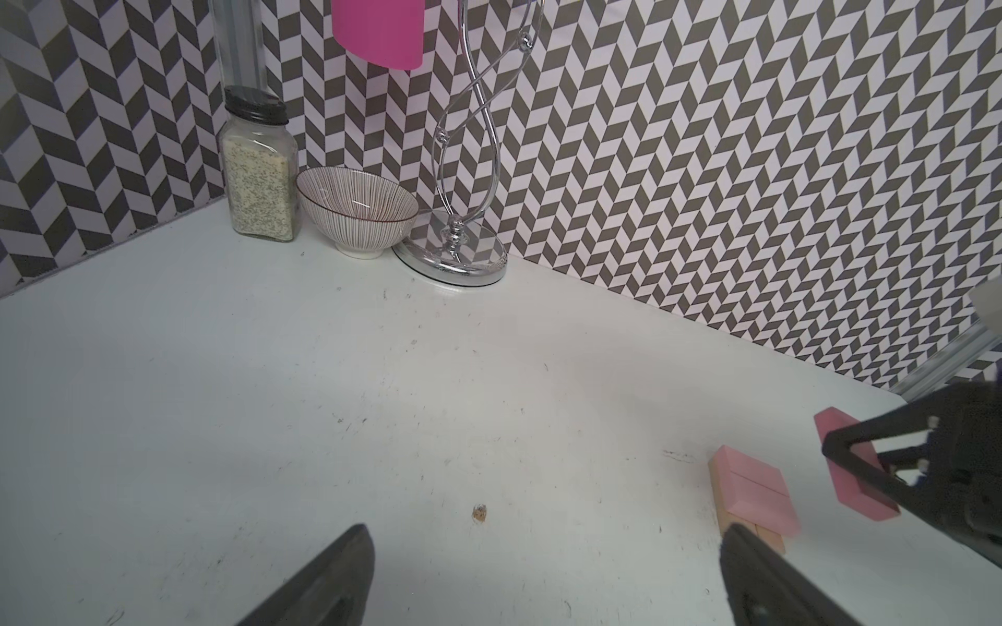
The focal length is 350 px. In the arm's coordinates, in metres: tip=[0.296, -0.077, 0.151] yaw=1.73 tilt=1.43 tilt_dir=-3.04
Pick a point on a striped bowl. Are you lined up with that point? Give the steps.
Striped bowl: at (367, 223)
Where the gripper would land if lowered straight down: below the picture
Error right in the picture ≈ -0.146 m
Error up in the picture ≈ 0.294 m
Picture right, in the arm's axes = (cos(yaw), sin(yaw)) = (cos(1.73), sin(1.73)) = (-0.159, 0.987)
Picture up, in the arm's axes = (-sin(yaw), cos(yaw)) = (-0.987, -0.159)
Move = error right * picture right + error up * picture up = -0.146 * (-0.159, 0.987) + 0.294 * (-0.987, -0.159) = (-0.267, -0.191) m
Goal = tip + move = (0.296, -0.077) + (-0.267, -0.191) = (0.029, -0.268) m
Distance to move = sqrt((-0.267)^2 + (-0.191)^2) = 0.328 m
Lined up (within 0.02 m)? 0.328 >= 0.02, so no
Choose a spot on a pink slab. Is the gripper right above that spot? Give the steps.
Pink slab: at (760, 472)
Where the gripper would land if lowered straight down: below the picture
Error right in the picture ≈ 0.259 m
Error up in the picture ≈ 0.148 m
Picture right, in the arm's axes = (cos(yaw), sin(yaw)) = (cos(1.73), sin(1.73)) = (-0.159, 0.987)
Picture up, in the arm's axes = (-sin(yaw), cos(yaw)) = (-0.987, -0.159)
Move = error right * picture right + error up * picture up = 0.259 * (-0.159, 0.987) + 0.148 * (-0.987, -0.159) = (-0.187, 0.232) m
Goal = tip + move = (0.296, -0.077) + (-0.187, 0.232) = (0.109, 0.155) m
Distance to move = sqrt((-0.187)^2 + 0.232^2) = 0.298 m
Lined up (within 0.02 m)? 0.298 >= 0.02, so no
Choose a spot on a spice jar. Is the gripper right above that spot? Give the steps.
Spice jar: at (259, 148)
Where the gripper would land if lowered straight down: below the picture
Error right in the picture ≈ -0.242 m
Error up in the picture ≈ 0.298 m
Picture right, in the arm's axes = (cos(yaw), sin(yaw)) = (cos(1.73), sin(1.73)) = (-0.159, 0.987)
Picture up, in the arm's axes = (-sin(yaw), cos(yaw)) = (-0.987, -0.159)
Move = error right * picture right + error up * picture up = -0.242 * (-0.159, 0.987) + 0.298 * (-0.987, -0.159) = (-0.256, -0.286) m
Goal = tip + move = (0.296, -0.077) + (-0.256, -0.286) = (0.040, -0.363) m
Distance to move = sqrt((-0.256)^2 + (-0.286)^2) = 0.384 m
Lined up (within 0.02 m)? 0.384 >= 0.02, so no
